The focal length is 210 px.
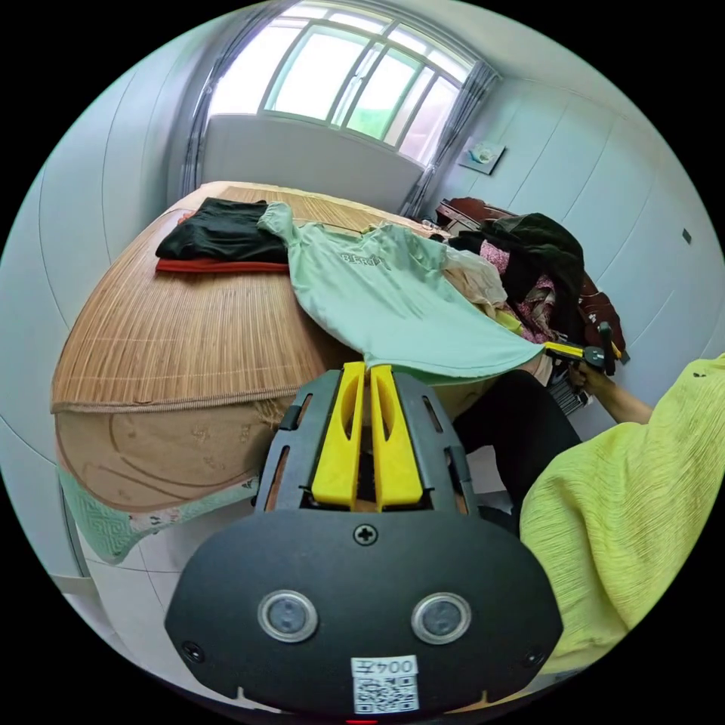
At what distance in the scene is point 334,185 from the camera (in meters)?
1.837

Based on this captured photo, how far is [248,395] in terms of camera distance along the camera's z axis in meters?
0.247

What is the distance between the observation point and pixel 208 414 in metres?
0.220

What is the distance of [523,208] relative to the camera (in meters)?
1.410

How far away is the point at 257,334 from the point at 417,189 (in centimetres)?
302.4

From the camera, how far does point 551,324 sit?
79.6cm

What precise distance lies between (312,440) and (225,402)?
0.216 metres

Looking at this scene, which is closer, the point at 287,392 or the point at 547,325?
the point at 287,392

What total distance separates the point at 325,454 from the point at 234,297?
1.308 ft

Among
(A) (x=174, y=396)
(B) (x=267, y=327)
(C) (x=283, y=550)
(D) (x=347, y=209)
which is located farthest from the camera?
(D) (x=347, y=209)

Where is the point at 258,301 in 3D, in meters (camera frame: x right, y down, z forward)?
(-0.202, -0.130, 0.368)

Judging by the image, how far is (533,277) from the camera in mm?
771

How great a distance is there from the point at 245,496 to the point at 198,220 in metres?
0.672

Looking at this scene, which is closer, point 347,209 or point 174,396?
point 174,396

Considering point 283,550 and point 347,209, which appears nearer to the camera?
point 283,550

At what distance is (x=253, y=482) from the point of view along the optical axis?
341 mm

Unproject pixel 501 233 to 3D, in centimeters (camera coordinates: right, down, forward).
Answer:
(68.5, -67.7, 80.3)

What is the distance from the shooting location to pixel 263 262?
1.417 feet

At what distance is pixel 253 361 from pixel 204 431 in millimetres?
119

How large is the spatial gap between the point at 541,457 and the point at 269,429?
581mm

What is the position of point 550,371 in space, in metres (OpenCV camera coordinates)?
(1.065, 0.014, 0.939)

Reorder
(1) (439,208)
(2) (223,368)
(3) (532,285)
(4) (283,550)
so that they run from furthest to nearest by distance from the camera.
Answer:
1. (1) (439,208)
2. (3) (532,285)
3. (2) (223,368)
4. (4) (283,550)

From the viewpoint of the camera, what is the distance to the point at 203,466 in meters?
0.229
